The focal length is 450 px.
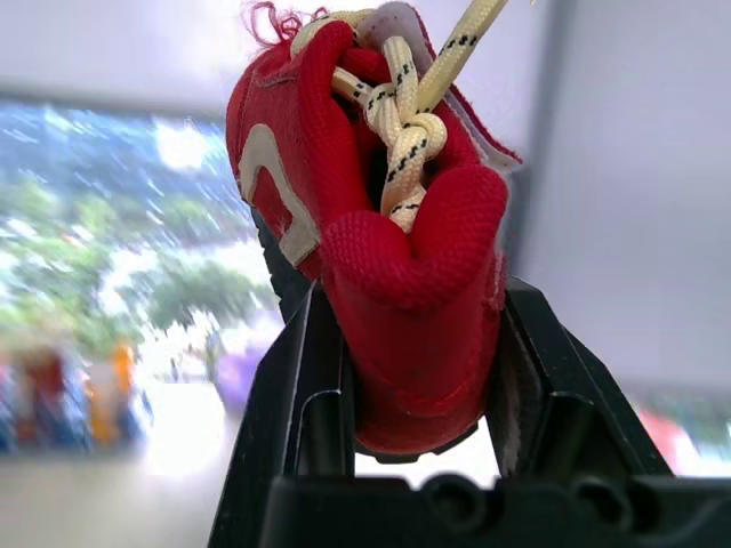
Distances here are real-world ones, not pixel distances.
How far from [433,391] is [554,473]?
2.1cm

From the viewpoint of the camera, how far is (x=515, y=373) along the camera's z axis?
6.9 centimetres

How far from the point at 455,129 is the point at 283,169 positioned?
1.41 inches

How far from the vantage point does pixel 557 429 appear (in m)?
0.064

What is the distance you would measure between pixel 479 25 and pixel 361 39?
0.020 metres

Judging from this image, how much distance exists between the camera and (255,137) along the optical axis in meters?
0.109

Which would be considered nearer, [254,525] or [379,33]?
[254,525]

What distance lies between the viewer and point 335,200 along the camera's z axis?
0.226ft

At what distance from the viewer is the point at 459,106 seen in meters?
0.074

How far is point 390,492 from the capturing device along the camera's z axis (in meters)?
0.049

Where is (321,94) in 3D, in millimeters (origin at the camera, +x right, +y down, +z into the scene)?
(-6, -28, 73)

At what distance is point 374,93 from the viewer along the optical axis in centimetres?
7.2

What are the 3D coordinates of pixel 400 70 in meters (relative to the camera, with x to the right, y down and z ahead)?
(0.006, -0.031, 0.070)

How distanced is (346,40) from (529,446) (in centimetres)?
7.2

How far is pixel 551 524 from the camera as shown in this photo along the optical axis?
0.048 meters

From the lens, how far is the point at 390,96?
0.071 m

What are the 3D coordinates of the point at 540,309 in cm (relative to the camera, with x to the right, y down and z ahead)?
(3.0, 0.7, 7.4)
